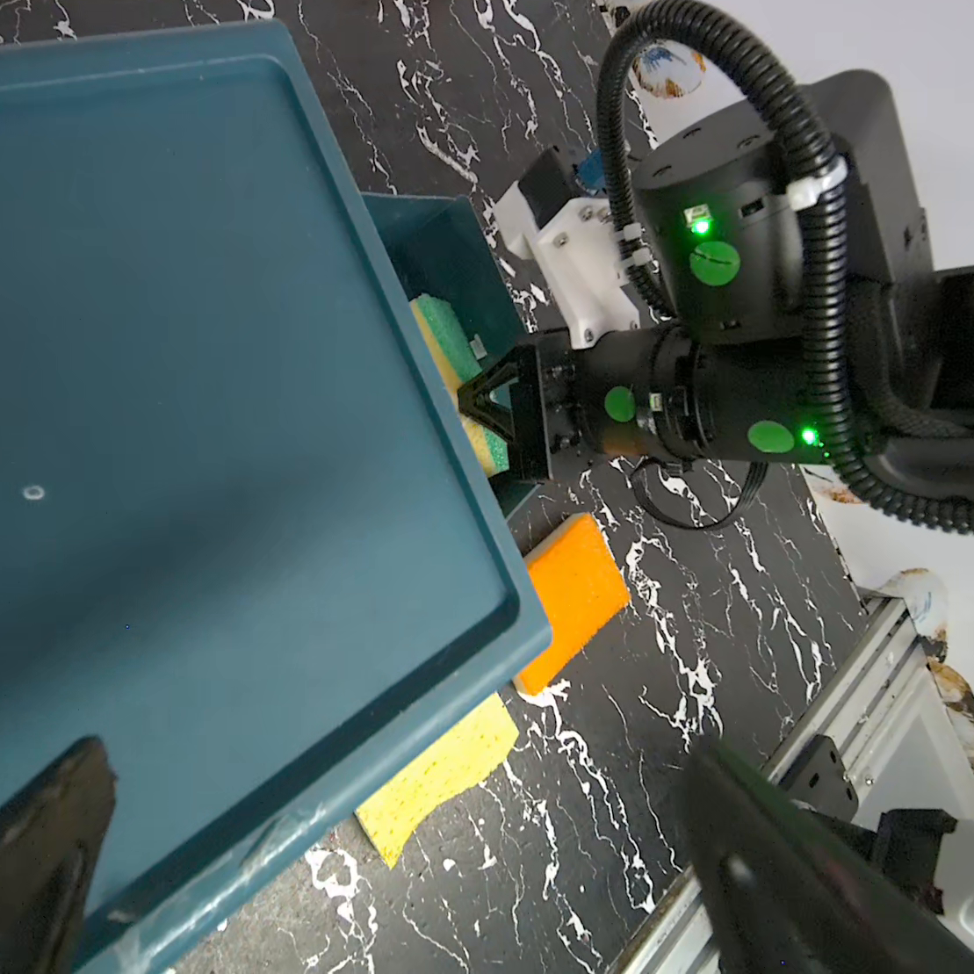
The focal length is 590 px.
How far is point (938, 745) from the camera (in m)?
0.616
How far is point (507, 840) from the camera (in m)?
0.393
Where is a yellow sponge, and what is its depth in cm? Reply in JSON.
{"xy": [477, 745], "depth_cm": 37.1}
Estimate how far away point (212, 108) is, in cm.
15.4
